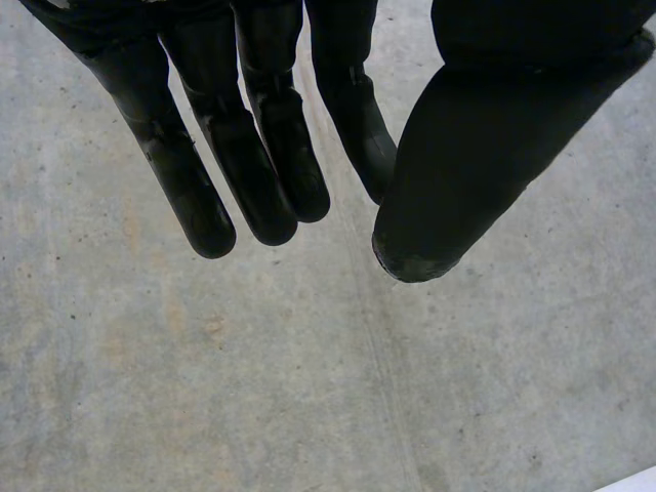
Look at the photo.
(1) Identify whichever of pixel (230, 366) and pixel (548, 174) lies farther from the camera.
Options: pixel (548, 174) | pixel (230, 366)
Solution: pixel (548, 174)
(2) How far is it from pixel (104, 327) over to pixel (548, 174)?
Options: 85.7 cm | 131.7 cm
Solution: 85.7 cm
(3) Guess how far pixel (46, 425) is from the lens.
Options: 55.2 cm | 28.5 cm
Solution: 55.2 cm
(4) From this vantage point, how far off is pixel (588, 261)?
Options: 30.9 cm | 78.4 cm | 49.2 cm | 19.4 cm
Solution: 78.4 cm
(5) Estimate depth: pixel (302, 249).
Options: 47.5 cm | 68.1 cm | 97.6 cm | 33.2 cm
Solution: 68.1 cm
